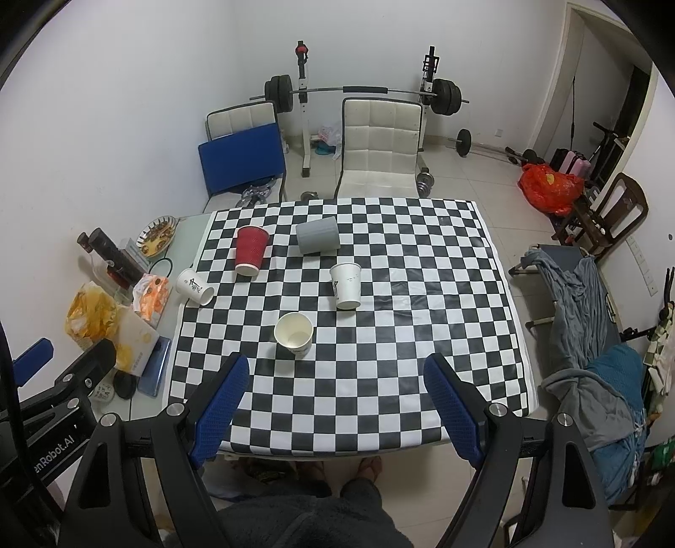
<question>At which pixel can you see a grey cup, and how far away, in inches?</question>
<answer>(317,235), 25.7 inches</answer>
<question>Do you have the white paper cup in sight? Answer yes or no.</question>
<answer>yes</answer>
<question>Which of the two, the spot at (311,168) or the spot at (267,170), is further from the camera?</question>
<answer>the spot at (311,168)</answer>
<question>Tell me how far into the scene the spot at (522,319) sits, measured from the camera.</question>
<answer>54.9 inches</answer>
<question>Find a black-and-white checkered cloth and give the pixel.</question>
<answer>(379,401)</answer>
<question>What depth would a depth sensor at the camera report for the red cup?</question>
<answer>25.3 inches</answer>
